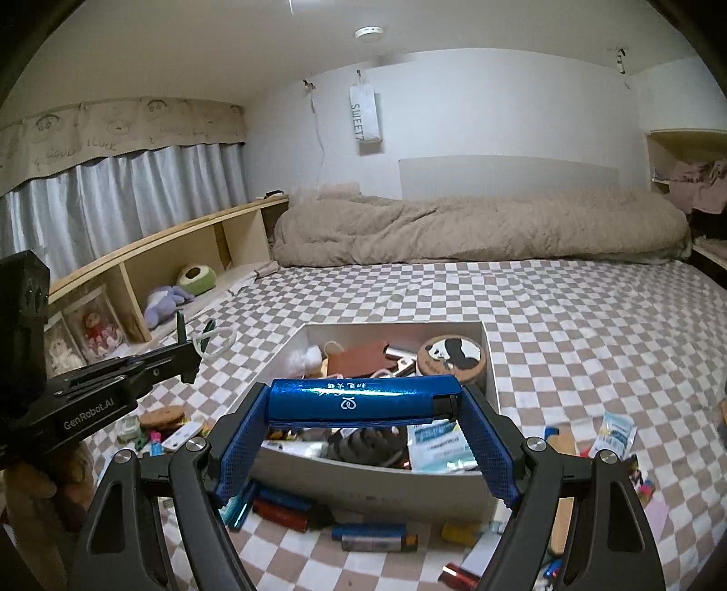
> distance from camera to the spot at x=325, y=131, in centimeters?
roughly 117.5 cm
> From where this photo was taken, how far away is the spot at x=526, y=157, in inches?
roughly 38.5 in
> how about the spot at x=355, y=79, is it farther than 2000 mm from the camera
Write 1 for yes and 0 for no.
0
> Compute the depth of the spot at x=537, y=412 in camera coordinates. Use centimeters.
roughly 34.4 cm
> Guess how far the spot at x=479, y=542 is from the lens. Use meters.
roughly 0.183 m
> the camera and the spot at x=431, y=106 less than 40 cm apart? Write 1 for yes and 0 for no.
0
